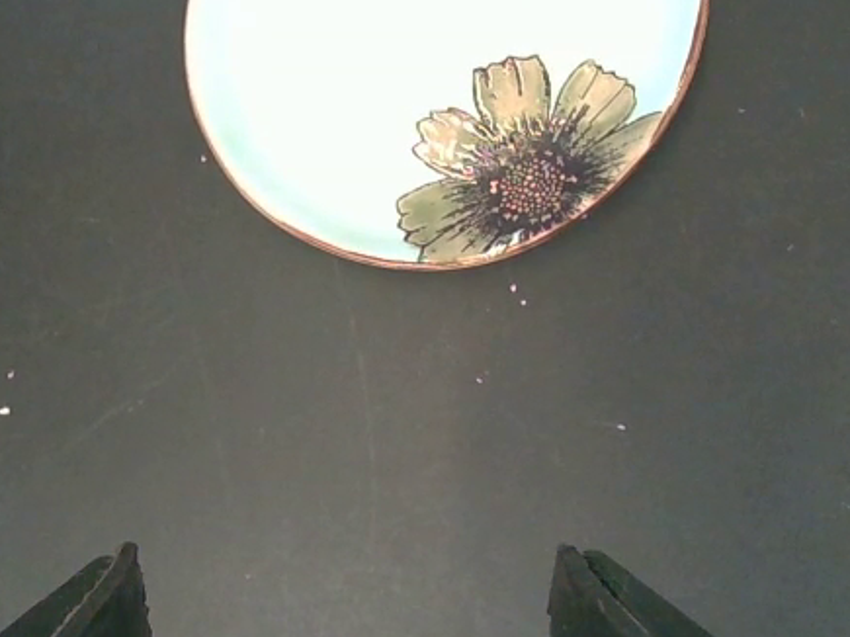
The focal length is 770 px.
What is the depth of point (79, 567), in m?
0.355
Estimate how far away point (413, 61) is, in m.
0.311
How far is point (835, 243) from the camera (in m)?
0.274
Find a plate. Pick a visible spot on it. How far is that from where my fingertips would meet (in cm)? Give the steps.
Where the fingertips would meet: at (348, 593), depth: about 9.6 cm
Plate: at (444, 45), depth: about 30.8 cm
Forward = object depth - fingertip depth = 30.8 - 9.6 = 21.2 cm
Right of the fingertips: about 4.5 cm
Down from the fingertips: about -14.7 cm
Distance = sqrt(forward^2 + right^2 + down^2) = sqrt(21.2^2 + 4.5^2 + (-14.7)^2) = 26.2 cm
